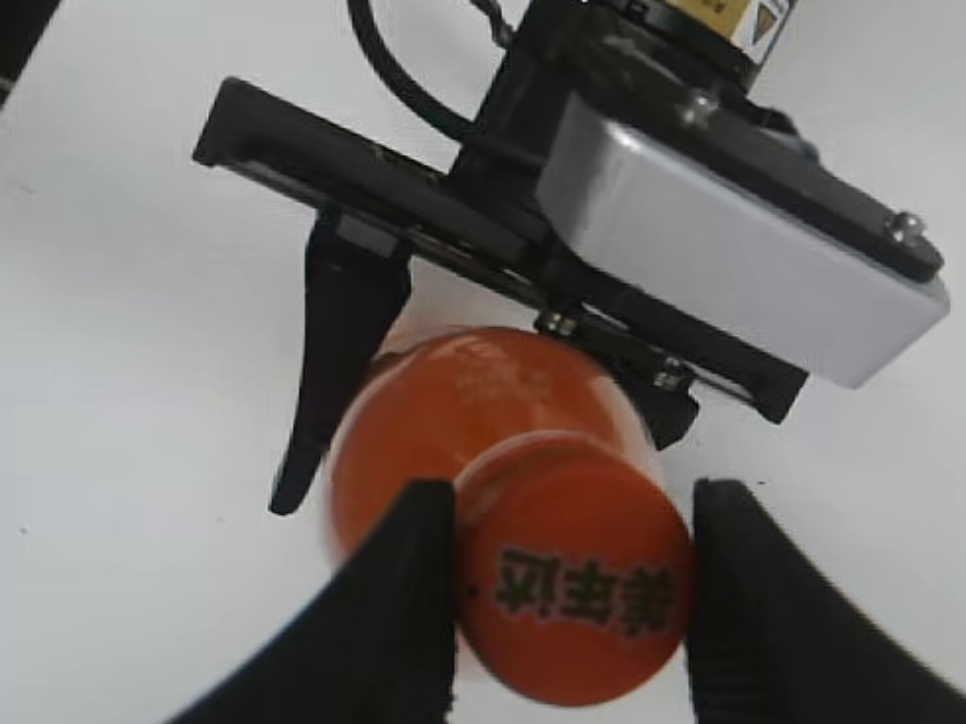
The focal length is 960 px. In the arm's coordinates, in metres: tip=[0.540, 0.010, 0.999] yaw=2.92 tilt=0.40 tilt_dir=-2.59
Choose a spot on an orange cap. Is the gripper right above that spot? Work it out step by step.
Orange cap: pixel (579, 595)
Spot straight below the gripper: (577, 554)
Offset right in the image ≈ -0.004 m
Offset up in the image ≈ -0.001 m
Image right, in the arm's axes = (cos(yaw), sin(yaw)) = (cos(2.92), sin(2.92)) = (-0.976, 0.220)
Image up, in the arm's axes = (-sin(yaw), cos(yaw)) = (-0.220, -0.976)
Move = offset right × image right + offset up × image up = -0.004 × (-0.976, 0.220) + (-0.001) × (-0.220, -0.976) = (0.004, 0.000) m
Target = tip + move = (0.540, 0.010) + (0.004, 0.000) = (0.544, 0.010) m
Distance to move = √(0.004² + 0.000²) = 0.004 m
Lined up (within 0.02 m)? 0.004 < 0.02, so yes
